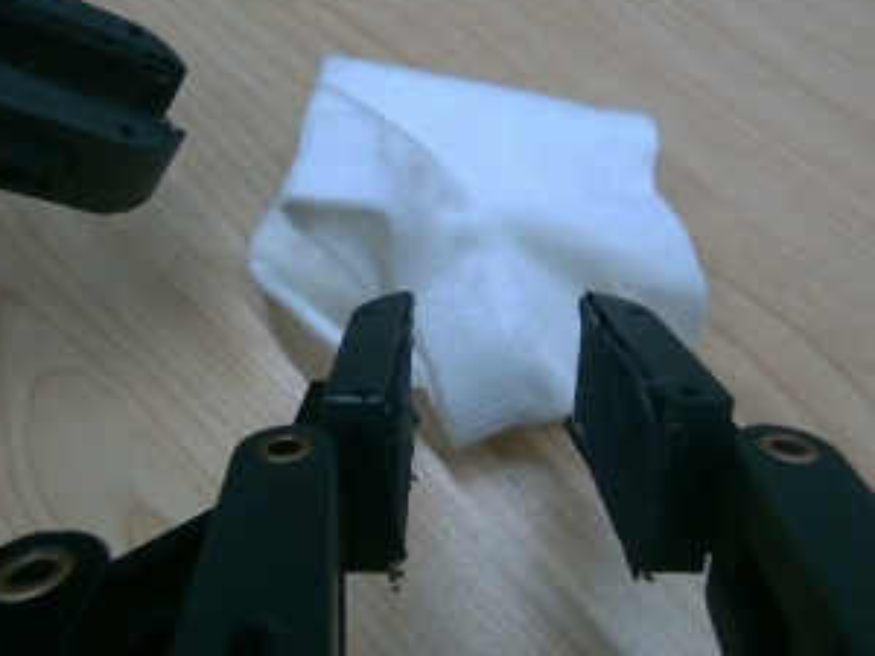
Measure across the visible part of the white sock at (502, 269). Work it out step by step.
Real size ≈ 10.3 cm
Edges: (262, 219), (702, 312)
Size in the image = √((702 - 262)² + (312 - 219)²) = 450 px
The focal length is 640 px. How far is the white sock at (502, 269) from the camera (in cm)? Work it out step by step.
Distance from the camera = focal length · real size / size in the image = 640 · 10.3 / 450 = 14.6 cm
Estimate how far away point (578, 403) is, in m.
0.119
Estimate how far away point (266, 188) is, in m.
0.173
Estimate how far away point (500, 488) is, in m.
0.126
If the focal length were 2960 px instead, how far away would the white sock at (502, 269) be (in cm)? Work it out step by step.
Distance from the camera = focal length · real size / size in the image = 2960 · 10.3 / 450 = 67.8 cm
